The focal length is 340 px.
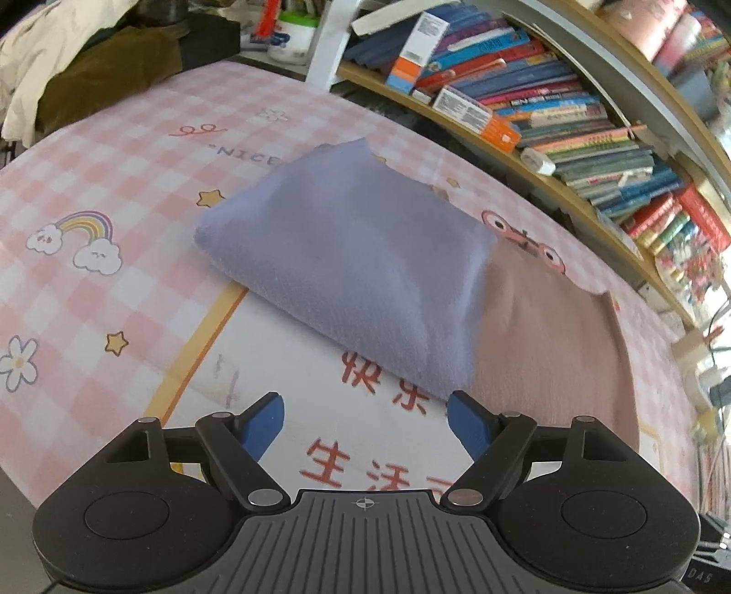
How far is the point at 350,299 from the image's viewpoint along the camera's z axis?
0.206 m

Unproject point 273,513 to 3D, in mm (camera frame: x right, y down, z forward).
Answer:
(-18, 38, 56)

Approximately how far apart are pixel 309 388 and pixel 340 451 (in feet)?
0.133

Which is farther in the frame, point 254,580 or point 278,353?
point 278,353

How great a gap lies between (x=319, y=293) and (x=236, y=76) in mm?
440

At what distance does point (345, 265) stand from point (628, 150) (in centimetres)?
57.5

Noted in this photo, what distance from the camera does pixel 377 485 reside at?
175 mm

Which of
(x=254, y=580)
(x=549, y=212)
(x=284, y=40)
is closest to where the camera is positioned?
(x=254, y=580)

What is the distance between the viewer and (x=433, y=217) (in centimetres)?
28.3

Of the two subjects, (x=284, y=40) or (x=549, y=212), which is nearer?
(x=284, y=40)

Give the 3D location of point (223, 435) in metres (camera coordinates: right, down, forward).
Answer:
(-0.039, 0.032, 0.083)

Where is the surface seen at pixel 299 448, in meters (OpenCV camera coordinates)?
(-0.036, 0.072, 0.172)

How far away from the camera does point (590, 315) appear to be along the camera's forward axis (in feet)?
0.998

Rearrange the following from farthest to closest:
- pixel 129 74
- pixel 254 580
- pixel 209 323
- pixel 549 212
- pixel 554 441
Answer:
pixel 549 212
pixel 129 74
pixel 209 323
pixel 554 441
pixel 254 580

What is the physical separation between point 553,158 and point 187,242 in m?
0.573

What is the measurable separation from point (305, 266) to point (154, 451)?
0.150m

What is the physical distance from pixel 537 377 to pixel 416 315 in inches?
4.42

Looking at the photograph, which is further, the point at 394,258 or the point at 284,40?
the point at 284,40

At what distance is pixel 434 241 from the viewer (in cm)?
26.4

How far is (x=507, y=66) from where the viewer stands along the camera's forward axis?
40.7cm

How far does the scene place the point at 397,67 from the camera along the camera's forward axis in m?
0.423

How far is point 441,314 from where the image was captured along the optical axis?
0.225 metres

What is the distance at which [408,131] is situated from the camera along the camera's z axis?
457 mm
